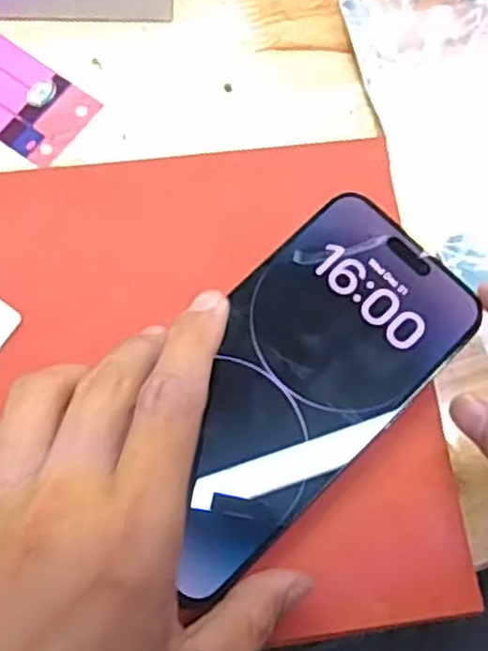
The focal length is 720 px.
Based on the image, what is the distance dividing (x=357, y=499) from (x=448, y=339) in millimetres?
69

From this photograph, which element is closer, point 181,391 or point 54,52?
point 181,391

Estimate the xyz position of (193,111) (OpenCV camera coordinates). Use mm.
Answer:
(-23, -95, 322)

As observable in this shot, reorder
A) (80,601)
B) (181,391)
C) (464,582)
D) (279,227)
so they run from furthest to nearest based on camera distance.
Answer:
1. (279,227)
2. (464,582)
3. (181,391)
4. (80,601)

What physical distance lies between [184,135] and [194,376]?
14.7 cm

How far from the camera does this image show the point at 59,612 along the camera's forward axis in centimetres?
17.5

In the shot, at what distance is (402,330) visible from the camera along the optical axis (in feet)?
0.908

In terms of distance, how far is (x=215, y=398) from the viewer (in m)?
0.264

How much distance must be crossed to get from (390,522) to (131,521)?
123 mm

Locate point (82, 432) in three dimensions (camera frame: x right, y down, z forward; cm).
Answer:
(-4.8, 3.1, 20.6)

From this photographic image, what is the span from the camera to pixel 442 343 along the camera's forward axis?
0.905ft

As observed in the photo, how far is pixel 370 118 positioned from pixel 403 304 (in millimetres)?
96

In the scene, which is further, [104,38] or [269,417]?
[104,38]

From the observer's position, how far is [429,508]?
27.2cm

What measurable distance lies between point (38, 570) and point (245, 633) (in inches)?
2.87

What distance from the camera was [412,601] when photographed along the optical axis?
25.9 centimetres

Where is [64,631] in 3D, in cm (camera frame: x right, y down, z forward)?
(-4.5, 7.7, 17.4)

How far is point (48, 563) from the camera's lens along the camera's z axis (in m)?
0.178

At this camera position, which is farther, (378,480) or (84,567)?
(378,480)

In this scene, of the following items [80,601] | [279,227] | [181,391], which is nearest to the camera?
[80,601]

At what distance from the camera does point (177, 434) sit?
200 mm

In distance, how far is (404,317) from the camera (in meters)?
0.278

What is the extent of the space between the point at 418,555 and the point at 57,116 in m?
0.235
